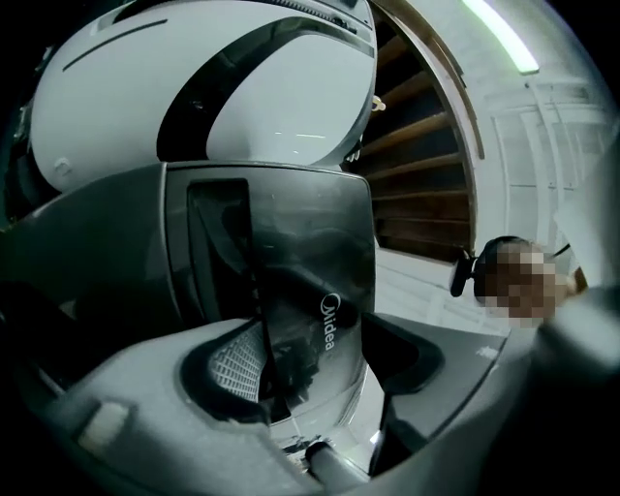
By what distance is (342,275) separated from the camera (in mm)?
99

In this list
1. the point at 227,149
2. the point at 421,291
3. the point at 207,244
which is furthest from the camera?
the point at 421,291

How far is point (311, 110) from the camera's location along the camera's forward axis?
0.232 m

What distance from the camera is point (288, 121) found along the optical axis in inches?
9.34

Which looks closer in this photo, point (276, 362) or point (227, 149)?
point (276, 362)

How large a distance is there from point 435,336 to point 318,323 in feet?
0.231

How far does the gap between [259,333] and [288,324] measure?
0.019 meters

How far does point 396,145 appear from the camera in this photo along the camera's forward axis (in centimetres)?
102.1

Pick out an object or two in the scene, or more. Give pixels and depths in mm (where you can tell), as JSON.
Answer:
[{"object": "wooden staircase", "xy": [417, 184], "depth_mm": 1076}, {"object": "white appliance", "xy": [195, 86]}]

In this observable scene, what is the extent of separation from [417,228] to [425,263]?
15.52 inches

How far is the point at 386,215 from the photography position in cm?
163.2

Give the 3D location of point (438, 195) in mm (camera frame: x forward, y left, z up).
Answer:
(968, -1056, 414)

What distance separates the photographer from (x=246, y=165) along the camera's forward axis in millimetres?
73

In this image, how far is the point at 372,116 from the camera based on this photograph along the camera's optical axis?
961 mm

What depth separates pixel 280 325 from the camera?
0.084m

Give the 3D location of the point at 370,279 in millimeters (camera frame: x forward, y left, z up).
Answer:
(106, -45, -27)

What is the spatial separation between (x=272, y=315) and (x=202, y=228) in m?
0.066

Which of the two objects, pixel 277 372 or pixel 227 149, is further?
pixel 227 149
